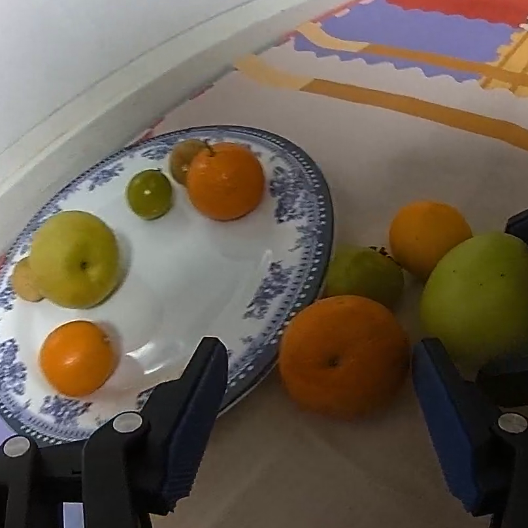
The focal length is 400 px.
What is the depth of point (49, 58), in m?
0.215
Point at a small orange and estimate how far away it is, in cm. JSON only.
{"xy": [76, 358], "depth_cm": 13.7}
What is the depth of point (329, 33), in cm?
37.5
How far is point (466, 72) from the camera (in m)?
0.290
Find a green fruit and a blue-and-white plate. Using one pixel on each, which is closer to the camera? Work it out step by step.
Green fruit: at (366, 272), depth: about 14.5 cm
Blue-and-white plate: at (232, 281), depth: about 17.9 cm
Compare the depths: 14.5 < 17.9
Closer: green fruit
